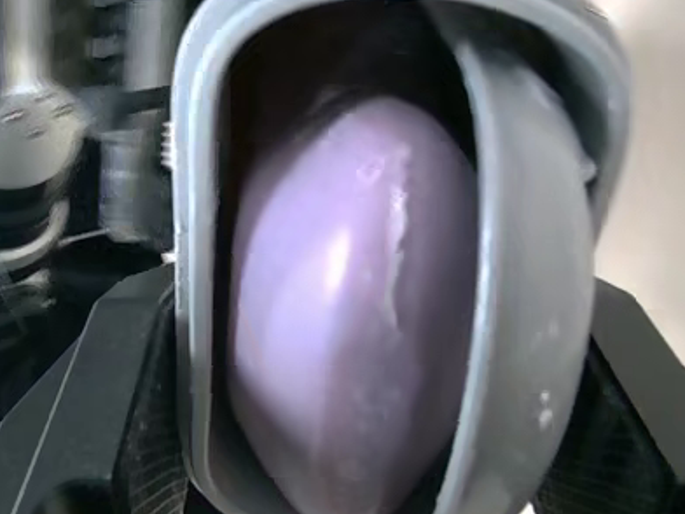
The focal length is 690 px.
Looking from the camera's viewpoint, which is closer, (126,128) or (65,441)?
(65,441)

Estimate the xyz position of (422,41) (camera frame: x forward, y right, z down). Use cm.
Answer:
(6.3, 0.7, -2.0)

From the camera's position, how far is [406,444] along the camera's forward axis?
0.200ft

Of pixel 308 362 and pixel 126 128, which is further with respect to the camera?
pixel 126 128

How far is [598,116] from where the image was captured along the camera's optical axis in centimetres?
6.6

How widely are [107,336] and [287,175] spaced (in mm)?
24

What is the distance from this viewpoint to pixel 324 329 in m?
0.056

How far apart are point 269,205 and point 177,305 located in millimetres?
14

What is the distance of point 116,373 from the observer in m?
0.062

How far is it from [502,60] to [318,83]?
0.016 m

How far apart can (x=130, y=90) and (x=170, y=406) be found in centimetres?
9.3

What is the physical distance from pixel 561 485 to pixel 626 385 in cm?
1.4

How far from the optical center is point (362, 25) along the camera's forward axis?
6.3cm

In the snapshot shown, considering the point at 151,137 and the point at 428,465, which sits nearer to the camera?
the point at 428,465

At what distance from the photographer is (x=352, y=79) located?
6.2 centimetres

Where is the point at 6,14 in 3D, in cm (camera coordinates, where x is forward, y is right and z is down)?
(12.9, -6.7, -4.8)

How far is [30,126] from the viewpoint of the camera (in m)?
0.212

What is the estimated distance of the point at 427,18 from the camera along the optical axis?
62 mm

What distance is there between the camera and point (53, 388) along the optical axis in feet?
0.206

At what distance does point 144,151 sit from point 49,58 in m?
0.027

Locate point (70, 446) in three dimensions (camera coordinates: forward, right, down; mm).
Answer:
(58, -23, 16)
